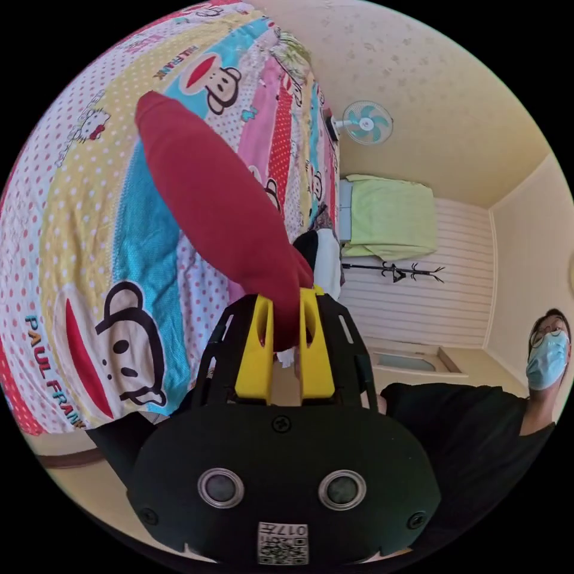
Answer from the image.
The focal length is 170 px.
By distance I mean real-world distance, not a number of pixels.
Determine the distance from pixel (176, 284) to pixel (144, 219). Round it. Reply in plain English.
Somewhere around 0.1 m.
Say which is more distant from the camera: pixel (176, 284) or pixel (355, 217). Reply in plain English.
Pixel (355, 217) is deeper.
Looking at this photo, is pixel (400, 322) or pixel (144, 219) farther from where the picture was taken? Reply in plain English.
Pixel (400, 322) is more distant.
